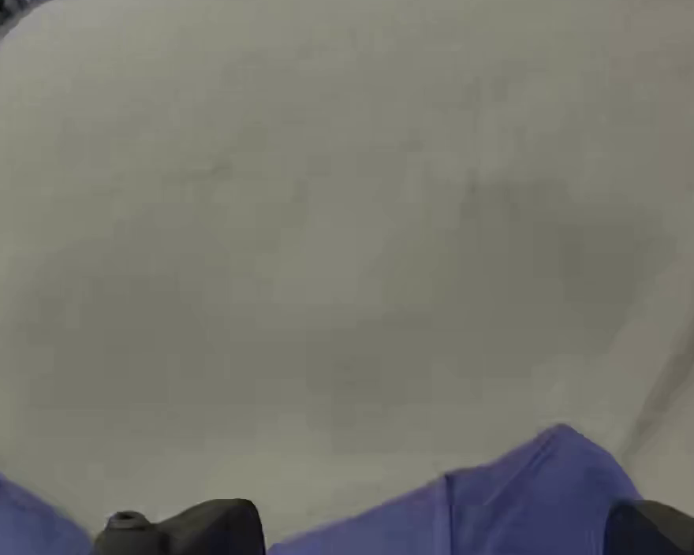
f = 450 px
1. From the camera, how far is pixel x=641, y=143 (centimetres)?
20.8 centimetres.
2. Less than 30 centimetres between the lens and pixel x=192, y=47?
No.
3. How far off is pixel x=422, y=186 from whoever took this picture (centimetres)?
23.6 centimetres.
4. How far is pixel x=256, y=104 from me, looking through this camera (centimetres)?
31.8 centimetres.
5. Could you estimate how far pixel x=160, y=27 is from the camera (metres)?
0.475 metres.
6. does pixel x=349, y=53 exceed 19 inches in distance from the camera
No.
